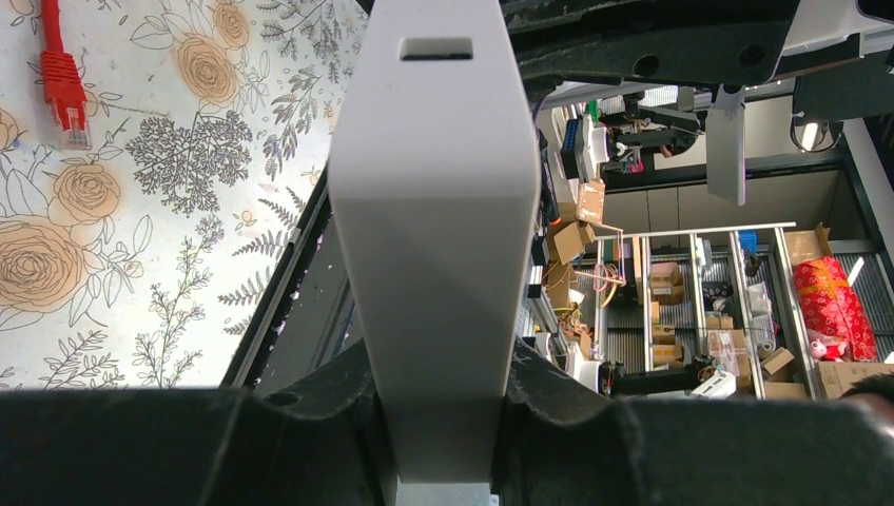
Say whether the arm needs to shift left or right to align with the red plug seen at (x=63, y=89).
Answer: left
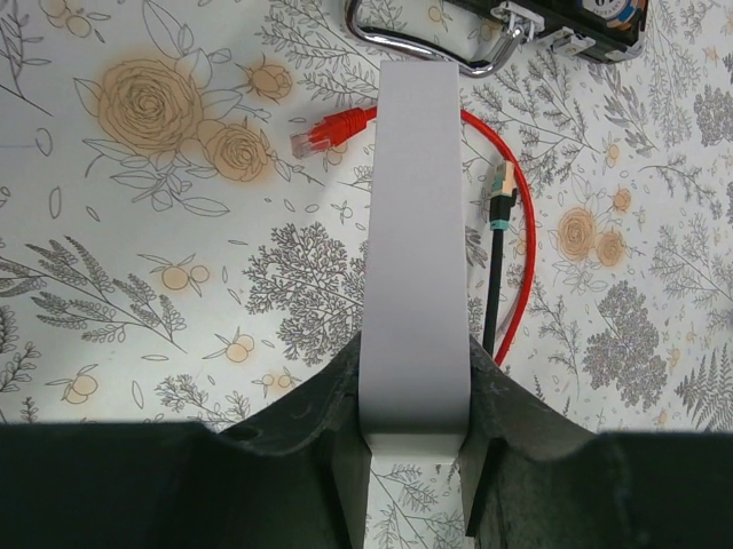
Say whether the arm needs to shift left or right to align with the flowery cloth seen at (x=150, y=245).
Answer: left
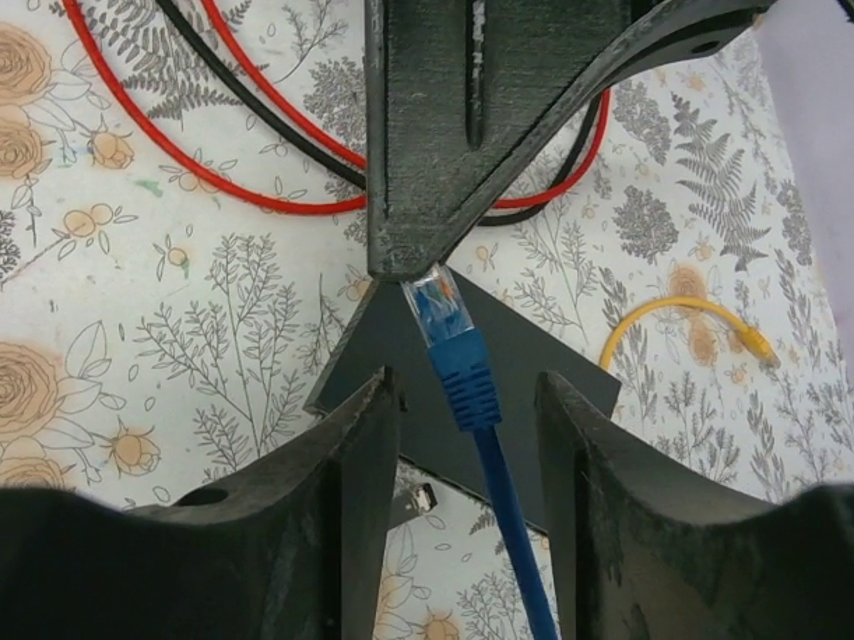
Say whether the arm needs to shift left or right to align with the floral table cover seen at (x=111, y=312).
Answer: left
